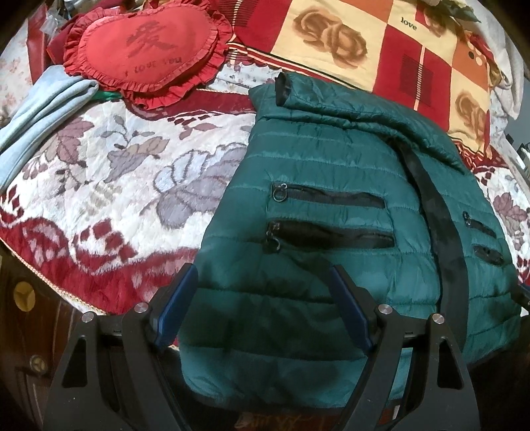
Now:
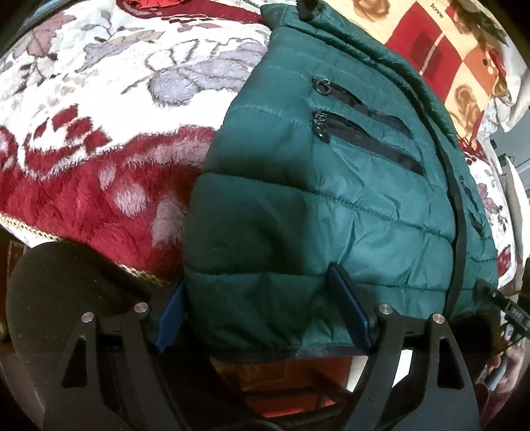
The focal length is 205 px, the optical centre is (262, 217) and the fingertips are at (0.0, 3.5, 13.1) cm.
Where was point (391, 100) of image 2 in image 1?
[365, 168]
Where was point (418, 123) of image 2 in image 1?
[396, 183]
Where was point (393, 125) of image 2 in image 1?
[361, 201]
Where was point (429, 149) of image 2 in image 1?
[406, 210]
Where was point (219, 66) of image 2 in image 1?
[205, 186]
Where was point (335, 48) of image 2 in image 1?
[312, 124]
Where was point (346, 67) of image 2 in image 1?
[315, 150]
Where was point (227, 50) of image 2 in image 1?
[213, 163]
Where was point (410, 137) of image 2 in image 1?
[383, 206]
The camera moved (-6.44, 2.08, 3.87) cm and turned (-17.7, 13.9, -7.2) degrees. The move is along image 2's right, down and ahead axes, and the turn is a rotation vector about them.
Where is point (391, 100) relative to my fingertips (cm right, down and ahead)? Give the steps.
Same point in image 1: (365, 168)
Lens distortion: too large to triangulate
Depth by eye ≈ 16.0 cm
Right of the camera ≈ 13.8 cm
Down from the camera ≈ -12.5 cm
From the fingertips = (right, down, depth) - fingertips = (13.8, -12.5, 16.0) - (0.0, 3.5, 13.1) = (13.8, -16.0, 2.9) cm
Between the fingers? no
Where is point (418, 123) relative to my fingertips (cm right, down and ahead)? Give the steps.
Same point in image 1: (396, 183)
Lens distortion: too large to triangulate
Depth by eye ≈ 16.2 cm
Right of the camera ≈ 17.5 cm
Down from the camera ≈ -10.6 cm
From the fingertips = (right, down, depth) - fingertips = (17.5, -10.6, 16.2) - (0.0, 3.5, 13.1) = (17.5, -14.1, 3.1) cm
Between the fingers? no
